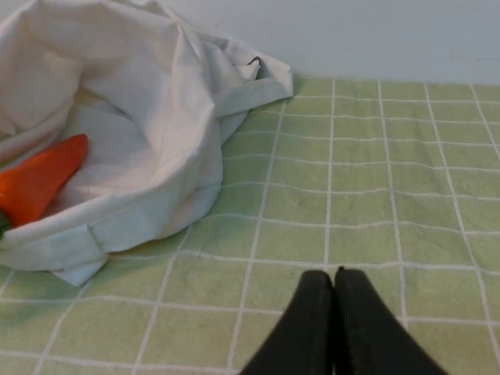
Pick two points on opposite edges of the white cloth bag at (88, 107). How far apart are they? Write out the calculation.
Real size ≈ 18.5 cm
Opposite edges: (14, 11), (182, 230)
Size in pixels = √((182 − 14)² + (230 − 11)²) = 276 px
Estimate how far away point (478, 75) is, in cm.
56.7
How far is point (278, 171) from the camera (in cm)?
42.2
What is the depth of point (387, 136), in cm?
47.6
